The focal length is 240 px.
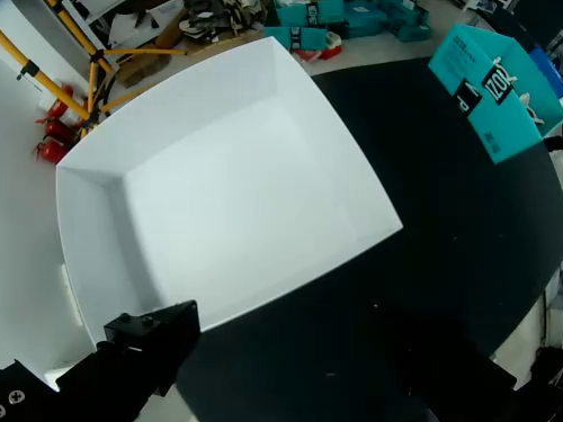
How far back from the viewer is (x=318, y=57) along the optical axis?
125.8 cm

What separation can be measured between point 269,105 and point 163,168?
8.43 inches

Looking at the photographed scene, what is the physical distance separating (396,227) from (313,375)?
0.26m

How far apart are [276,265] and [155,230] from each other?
20.6 centimetres

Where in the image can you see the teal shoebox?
[492,86]

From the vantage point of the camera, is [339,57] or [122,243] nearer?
[122,243]

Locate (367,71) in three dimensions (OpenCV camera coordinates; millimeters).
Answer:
(177, -292, 410)

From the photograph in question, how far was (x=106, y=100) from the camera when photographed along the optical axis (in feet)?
4.26

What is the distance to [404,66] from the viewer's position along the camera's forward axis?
41.6cm

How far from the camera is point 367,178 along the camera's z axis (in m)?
0.23

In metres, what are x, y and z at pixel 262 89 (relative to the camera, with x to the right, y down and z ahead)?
(-0.031, -0.206, 0.365)

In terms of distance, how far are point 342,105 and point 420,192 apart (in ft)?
0.68

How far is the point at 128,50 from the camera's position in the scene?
110.5 cm

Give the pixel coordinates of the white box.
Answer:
(232, 183)

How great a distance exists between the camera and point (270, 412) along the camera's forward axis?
0.950 ft

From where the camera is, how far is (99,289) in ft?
0.84

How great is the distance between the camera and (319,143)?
0.32 meters

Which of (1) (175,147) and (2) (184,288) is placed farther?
(1) (175,147)

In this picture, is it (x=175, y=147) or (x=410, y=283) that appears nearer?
(x=410, y=283)
